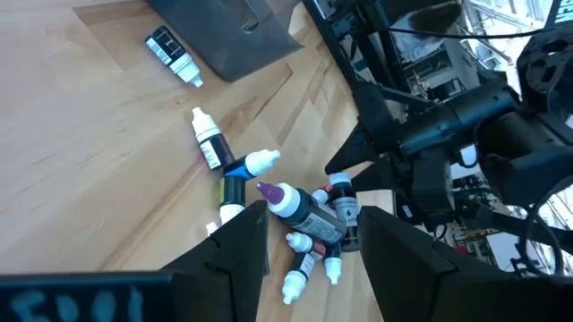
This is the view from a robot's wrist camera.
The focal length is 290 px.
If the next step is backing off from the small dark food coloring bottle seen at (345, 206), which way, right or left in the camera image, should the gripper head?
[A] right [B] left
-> B
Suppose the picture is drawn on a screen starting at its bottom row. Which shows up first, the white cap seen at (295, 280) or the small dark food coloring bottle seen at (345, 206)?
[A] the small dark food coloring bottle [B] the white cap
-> B
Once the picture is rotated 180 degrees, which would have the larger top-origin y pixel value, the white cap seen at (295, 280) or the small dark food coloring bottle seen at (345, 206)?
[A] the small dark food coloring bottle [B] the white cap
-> A
